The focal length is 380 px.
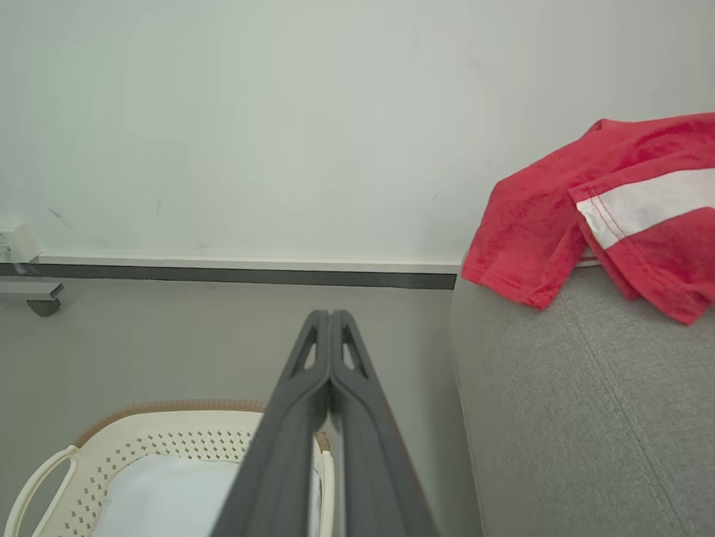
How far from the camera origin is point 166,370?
0.663 meters

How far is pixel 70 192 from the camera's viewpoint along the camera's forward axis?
2.589ft

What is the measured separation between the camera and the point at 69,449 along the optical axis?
0.371m

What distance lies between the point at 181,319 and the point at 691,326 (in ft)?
2.647

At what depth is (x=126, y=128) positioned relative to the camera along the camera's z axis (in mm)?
701

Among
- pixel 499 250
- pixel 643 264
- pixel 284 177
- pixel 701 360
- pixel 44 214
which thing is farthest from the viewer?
pixel 44 214

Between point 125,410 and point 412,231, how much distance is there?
0.582m

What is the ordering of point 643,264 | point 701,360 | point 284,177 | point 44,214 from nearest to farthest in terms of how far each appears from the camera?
point 701,360 → point 643,264 → point 284,177 → point 44,214

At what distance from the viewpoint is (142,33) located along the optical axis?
612 millimetres

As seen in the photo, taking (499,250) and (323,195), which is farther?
(323,195)

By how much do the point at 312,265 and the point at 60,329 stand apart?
0.571 m

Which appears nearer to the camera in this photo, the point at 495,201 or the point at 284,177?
the point at 495,201

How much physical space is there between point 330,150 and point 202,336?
0.442m

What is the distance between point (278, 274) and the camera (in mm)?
855

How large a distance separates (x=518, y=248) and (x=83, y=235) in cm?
94.5

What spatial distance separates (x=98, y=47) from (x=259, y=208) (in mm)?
382

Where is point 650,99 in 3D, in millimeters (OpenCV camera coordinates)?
(454, -262, 606)

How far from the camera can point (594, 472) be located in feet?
0.709

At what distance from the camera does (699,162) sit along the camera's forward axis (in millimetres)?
263

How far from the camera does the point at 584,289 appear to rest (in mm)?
303

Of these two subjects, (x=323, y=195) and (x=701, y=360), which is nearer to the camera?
(x=701, y=360)

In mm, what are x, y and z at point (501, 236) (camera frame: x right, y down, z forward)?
(142, -32, 382)

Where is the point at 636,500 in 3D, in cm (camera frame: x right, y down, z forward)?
(14.8, 12.3, 19.1)
